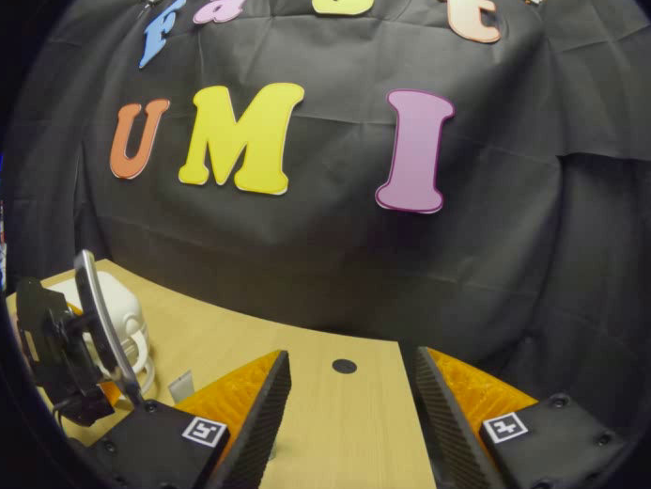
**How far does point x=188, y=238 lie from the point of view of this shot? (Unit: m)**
0.808

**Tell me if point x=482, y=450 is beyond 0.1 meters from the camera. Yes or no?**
no

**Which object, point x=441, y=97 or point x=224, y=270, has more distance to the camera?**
point x=224, y=270

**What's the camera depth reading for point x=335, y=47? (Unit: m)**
0.669

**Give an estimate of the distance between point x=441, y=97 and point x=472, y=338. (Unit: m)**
0.717

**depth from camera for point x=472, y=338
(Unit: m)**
0.736

